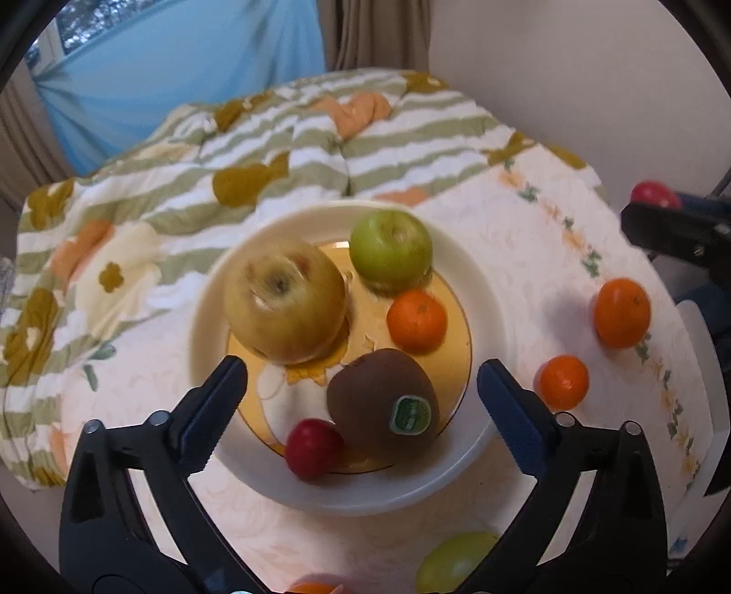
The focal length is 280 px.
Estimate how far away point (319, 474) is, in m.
0.120
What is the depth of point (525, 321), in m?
0.182
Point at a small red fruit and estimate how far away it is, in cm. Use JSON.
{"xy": [313, 448], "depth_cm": 12.1}
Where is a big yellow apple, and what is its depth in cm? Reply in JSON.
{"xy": [286, 302], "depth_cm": 13.2}
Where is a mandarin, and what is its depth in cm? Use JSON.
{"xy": [563, 382], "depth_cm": 13.1}
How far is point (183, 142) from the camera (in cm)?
65.5
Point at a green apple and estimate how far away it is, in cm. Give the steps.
Position in the image: (391, 249)
Edges: (353, 264), (431, 237)
Apparent span = sqrt((431 - 353)**2 + (264 - 237)**2) = 83 px
Physical span ~ 5.0 cm
Depth = focal length * physical span / apparent span = 280 * 5.0 / 83 = 16.9 cm
